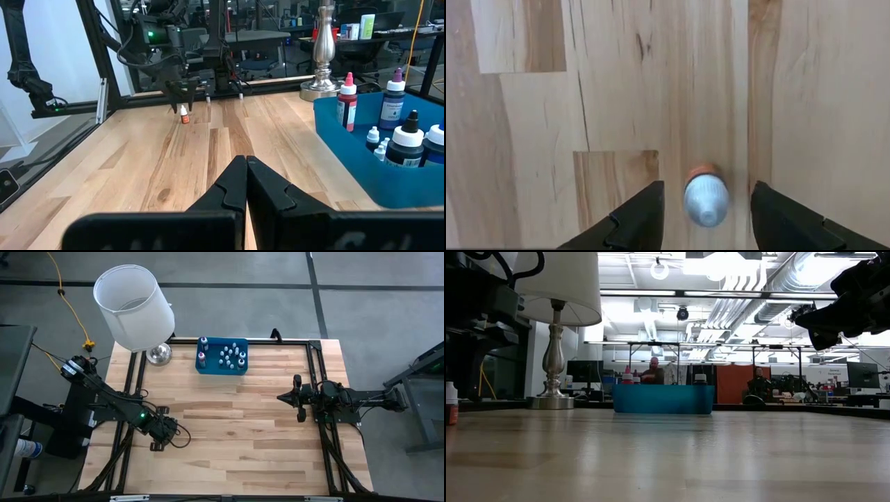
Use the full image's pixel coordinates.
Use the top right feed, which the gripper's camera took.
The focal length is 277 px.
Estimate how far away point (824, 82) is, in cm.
14.5
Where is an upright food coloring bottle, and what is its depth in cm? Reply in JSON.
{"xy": [705, 195], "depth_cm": 11.0}
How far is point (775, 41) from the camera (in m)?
0.142
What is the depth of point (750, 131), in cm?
14.8
